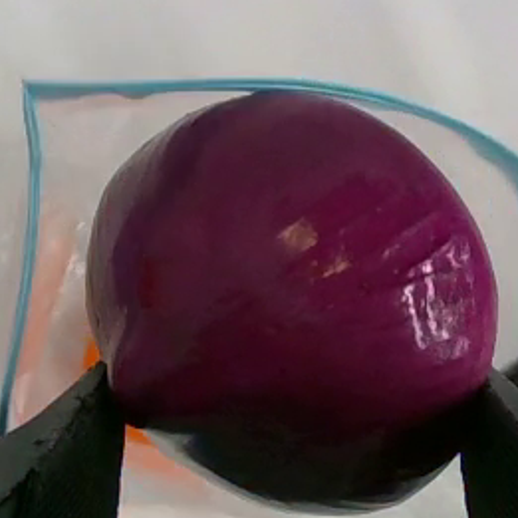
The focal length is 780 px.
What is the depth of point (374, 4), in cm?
54.4
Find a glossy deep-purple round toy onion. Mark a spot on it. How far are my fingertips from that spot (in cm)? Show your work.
Where the fingertips would meet: pixel (298, 376), depth ≈ 14.9 cm
Glossy deep-purple round toy onion: pixel (290, 282), depth ≈ 11.0 cm
Ahead = object depth − fingertip depth = 11.0 − 14.9 = -3.9 cm
Right of the fingertips ≈ -0.1 cm
Down from the fingertips ≈ -1.8 cm
Straight-line distance = √(ahead² + right² + down²) = √((-3.9)² + (-0.1)² + (-1.8)²) = 4.3 cm
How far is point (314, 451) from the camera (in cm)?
11.8
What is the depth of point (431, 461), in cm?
12.8
